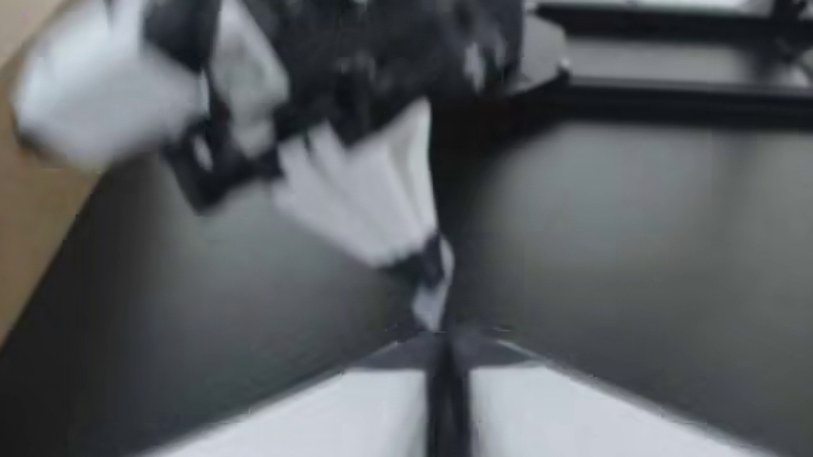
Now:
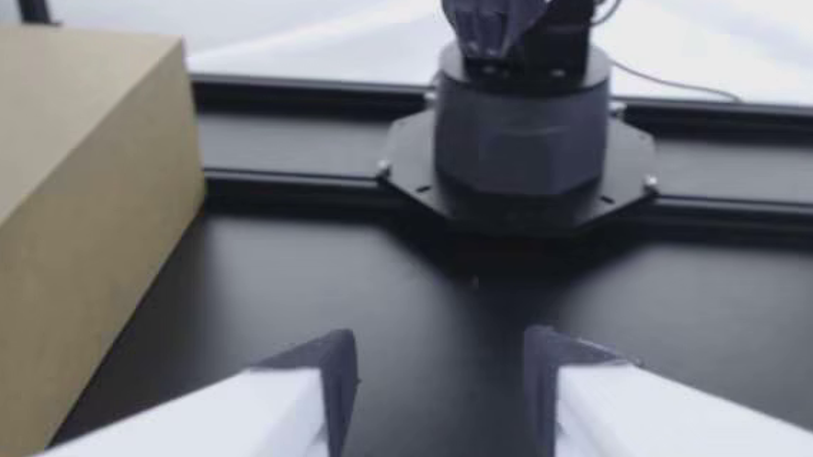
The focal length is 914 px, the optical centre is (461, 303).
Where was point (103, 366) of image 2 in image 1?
[78, 221]
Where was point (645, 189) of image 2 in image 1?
[558, 70]
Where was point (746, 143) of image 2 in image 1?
[645, 38]
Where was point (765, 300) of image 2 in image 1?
[664, 161]
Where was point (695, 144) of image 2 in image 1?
[600, 39]
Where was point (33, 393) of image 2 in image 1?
[25, 232]
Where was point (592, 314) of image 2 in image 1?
[516, 174]
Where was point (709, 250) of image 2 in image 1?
[615, 123]
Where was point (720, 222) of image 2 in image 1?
[625, 100]
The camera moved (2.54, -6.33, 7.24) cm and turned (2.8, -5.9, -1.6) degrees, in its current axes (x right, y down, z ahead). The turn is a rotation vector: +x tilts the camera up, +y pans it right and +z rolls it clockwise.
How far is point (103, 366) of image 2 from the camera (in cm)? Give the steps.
In image 1: (78, 221)
Lens distortion: small
With the camera's turn undone = (78, 221) rotated by (-2.8, 5.9, 1.6) degrees = (187, 259)
Disparity in y = 259 - 366 = -107 px
Pixels from centre = 259 - 303 = -44 px
Depth = (focal length · move down - pixels from centre · move ahead) / disparity = (914 · (-6.33) - (-44) · 7.24) / (-107) = (-5785.62 - (-318.56)) / (-107) = -5467.06 / (-107) = 51.1 cm
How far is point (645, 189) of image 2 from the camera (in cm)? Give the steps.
In image 1: (558, 70)
Lens distortion: small
With the camera's turn undone = (558, 70) rotated by (-2.8, 5.9, 1.6) degrees = (659, 118)
Disparity in y = 118 - 189 = -71 px
Pixels from centre = 118 - 303 = -185 px
Depth = (focal length · move down - pixels from centre · move ahead) / disparity = (914 · (-6.33) - (-185) · 7.24) / (-71) = (-5785.62 - (-1339.4)) / (-71) = -4446.22 / (-71) = 62.6 cm
